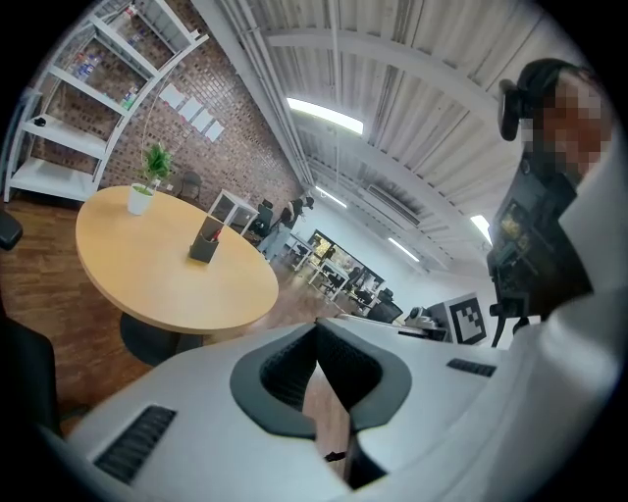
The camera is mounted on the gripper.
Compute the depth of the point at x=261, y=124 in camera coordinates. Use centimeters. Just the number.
217.3
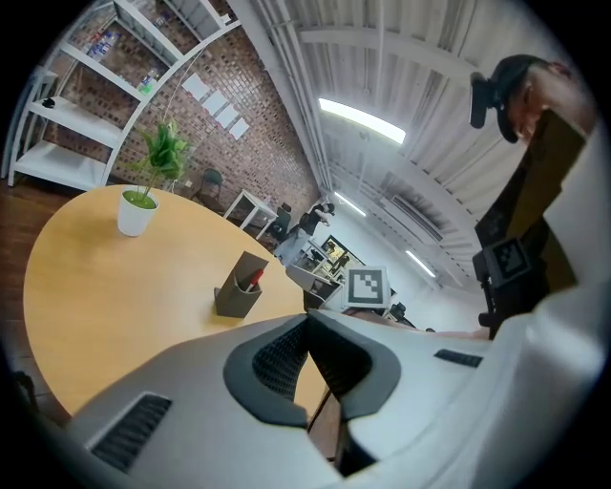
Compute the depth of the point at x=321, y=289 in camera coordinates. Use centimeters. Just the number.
24.0
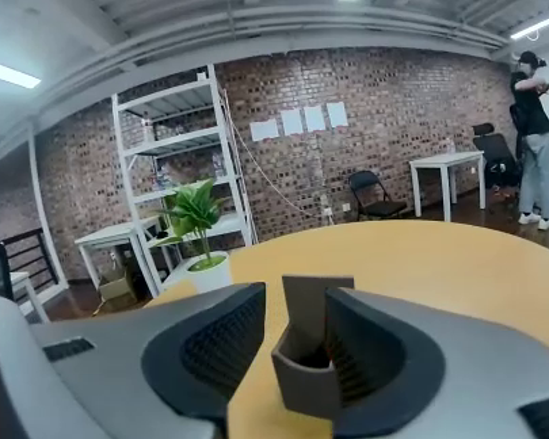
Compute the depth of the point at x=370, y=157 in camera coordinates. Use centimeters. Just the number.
211.7
